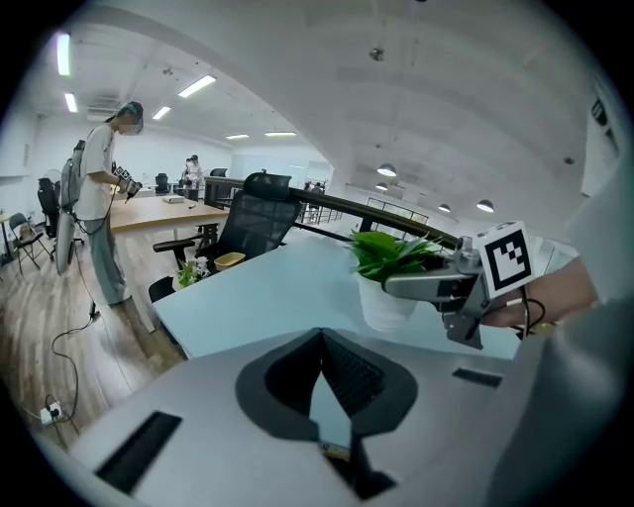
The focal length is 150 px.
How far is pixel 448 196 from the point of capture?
5116 millimetres

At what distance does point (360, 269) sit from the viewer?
20.7cm

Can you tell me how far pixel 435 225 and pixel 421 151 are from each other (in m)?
4.052

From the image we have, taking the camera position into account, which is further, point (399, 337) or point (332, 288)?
point (332, 288)

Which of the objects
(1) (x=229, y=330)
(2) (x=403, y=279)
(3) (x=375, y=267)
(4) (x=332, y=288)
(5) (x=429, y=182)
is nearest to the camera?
(2) (x=403, y=279)

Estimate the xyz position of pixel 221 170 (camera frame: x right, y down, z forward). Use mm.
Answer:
(-1427, -1258, 1810)

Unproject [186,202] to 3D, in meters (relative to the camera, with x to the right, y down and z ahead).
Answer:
(-1.226, -0.498, 1.087)

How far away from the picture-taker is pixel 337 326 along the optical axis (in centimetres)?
29.3

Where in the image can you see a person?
(100,198)

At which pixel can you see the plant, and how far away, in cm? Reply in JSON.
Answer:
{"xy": [378, 309], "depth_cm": 20.5}

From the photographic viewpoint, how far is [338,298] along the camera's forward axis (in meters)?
0.388

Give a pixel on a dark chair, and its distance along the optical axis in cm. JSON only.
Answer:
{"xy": [252, 213], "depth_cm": 88.3}

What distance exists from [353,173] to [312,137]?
4441 mm

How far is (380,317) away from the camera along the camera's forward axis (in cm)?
20.8

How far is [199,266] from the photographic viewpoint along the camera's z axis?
0.605 m

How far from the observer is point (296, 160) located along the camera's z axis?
5.113 m

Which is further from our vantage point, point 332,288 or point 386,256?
point 332,288

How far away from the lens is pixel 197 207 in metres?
1.009

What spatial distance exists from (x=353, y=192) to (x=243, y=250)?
7.485 metres

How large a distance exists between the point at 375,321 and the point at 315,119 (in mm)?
3505
